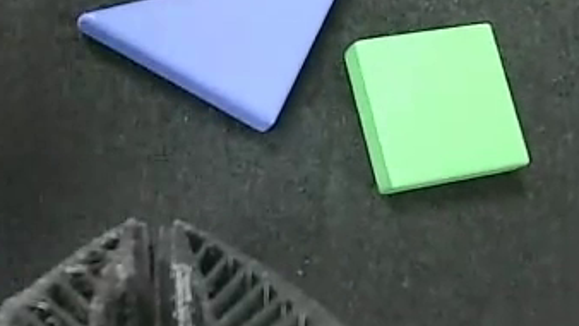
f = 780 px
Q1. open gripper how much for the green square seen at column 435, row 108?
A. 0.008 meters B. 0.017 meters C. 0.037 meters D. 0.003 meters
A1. C.

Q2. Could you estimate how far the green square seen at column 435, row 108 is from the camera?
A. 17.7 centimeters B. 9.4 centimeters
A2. A.

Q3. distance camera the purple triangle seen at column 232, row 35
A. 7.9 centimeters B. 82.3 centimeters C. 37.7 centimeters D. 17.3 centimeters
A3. D.

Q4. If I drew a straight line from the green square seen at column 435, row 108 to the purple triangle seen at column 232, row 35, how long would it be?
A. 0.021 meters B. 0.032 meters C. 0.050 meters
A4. C.

